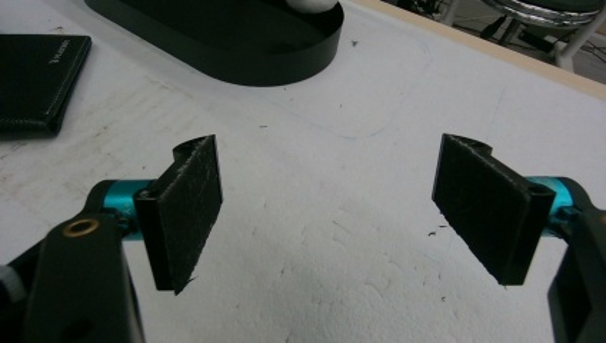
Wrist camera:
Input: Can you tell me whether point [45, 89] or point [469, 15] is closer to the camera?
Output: point [45, 89]
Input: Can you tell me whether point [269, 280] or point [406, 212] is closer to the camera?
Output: point [269, 280]
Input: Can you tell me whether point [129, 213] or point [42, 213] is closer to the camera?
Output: point [129, 213]
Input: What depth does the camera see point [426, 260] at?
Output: about 176mm
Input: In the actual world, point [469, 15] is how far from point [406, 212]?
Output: about 1992mm
